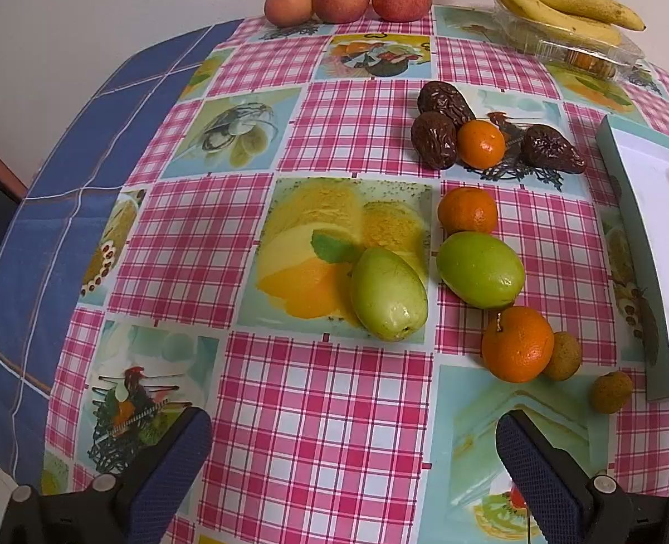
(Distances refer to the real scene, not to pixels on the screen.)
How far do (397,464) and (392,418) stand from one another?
0.082 ft

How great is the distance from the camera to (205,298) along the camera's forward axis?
217mm

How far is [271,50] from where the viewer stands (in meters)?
0.353

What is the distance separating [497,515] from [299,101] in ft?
1.151

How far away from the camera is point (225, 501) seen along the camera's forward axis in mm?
156

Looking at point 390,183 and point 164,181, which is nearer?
point 390,183

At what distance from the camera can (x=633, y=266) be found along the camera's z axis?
17.4 centimetres

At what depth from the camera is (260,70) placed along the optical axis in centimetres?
33.1

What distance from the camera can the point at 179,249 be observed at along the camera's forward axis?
9.50 inches

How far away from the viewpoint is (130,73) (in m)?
0.453

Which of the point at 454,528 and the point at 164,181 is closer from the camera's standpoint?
the point at 454,528

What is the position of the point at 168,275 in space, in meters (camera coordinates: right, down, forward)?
(-0.123, 0.000, 0.232)

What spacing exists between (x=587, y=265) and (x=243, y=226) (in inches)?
9.50

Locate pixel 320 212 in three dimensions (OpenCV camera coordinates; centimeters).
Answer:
(-1.0, -4.1, 23.2)

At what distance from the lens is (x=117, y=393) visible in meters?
0.197

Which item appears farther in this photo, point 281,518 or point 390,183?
point 390,183

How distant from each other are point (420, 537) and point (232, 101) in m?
0.393

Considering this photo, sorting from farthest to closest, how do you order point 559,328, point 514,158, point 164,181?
point 164,181, point 514,158, point 559,328

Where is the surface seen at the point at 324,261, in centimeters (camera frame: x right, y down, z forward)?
(-0.6, -0.6, 21.5)

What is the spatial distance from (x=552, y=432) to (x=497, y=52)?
382 mm

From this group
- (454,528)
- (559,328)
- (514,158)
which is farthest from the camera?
(514,158)

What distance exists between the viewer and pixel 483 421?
0.512 ft

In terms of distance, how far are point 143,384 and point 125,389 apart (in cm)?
1.8
